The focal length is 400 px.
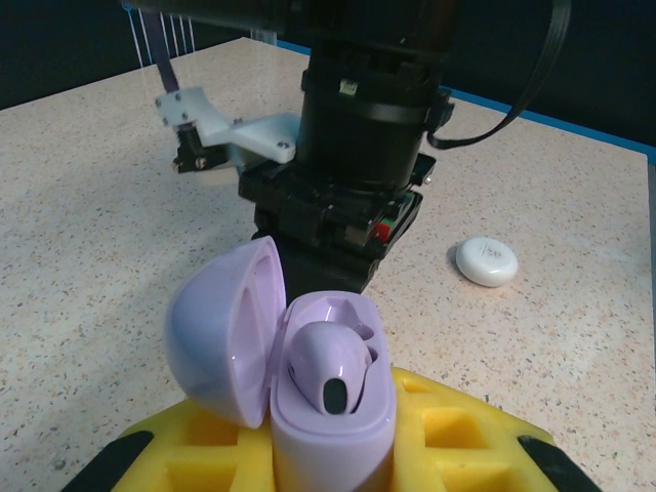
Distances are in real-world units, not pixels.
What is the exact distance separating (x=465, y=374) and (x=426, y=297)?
0.067 metres

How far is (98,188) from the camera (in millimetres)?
381

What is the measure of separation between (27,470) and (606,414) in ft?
1.095

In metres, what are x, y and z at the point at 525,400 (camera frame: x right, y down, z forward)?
(0.126, 0.099, 0.253)

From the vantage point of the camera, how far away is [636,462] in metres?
0.230

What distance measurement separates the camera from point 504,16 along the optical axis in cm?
58.5

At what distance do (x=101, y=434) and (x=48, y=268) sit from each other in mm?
150

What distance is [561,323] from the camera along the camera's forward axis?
0.994ft

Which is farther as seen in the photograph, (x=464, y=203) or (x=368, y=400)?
(x=464, y=203)

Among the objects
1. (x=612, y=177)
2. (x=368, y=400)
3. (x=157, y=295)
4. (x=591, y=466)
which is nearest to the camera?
(x=368, y=400)

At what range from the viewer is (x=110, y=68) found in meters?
0.579

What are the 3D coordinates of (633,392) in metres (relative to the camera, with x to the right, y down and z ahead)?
(0.204, 0.098, 0.264)

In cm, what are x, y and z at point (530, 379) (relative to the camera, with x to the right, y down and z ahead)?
(13.5, 9.0, 26.5)

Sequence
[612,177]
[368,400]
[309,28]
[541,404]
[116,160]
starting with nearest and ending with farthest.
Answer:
[368,400] < [309,28] < [541,404] < [116,160] < [612,177]

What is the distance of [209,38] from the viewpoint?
2.330ft

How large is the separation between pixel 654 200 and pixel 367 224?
1.522 ft

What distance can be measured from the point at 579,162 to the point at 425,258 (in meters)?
0.303

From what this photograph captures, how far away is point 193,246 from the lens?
0.333 meters

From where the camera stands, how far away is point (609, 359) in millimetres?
282

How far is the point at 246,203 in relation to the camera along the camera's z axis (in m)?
0.382

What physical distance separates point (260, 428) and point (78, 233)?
0.339m

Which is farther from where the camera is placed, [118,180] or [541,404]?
[118,180]

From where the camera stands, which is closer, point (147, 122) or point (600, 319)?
point (600, 319)
